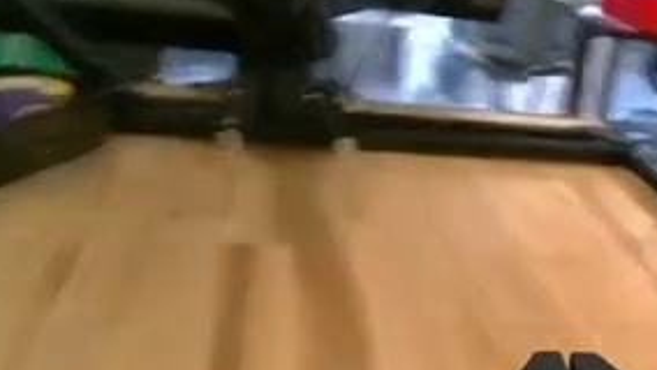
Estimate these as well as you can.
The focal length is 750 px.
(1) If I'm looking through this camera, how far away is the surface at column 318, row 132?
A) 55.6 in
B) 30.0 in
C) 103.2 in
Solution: B
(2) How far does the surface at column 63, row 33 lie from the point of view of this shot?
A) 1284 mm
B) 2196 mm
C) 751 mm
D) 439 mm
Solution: C
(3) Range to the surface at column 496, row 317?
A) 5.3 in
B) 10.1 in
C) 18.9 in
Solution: C
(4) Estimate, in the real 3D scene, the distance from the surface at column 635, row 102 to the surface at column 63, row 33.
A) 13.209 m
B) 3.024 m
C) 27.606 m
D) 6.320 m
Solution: B
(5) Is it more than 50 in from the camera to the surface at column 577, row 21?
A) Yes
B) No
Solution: A
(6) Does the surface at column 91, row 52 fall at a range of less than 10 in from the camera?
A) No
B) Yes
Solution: A
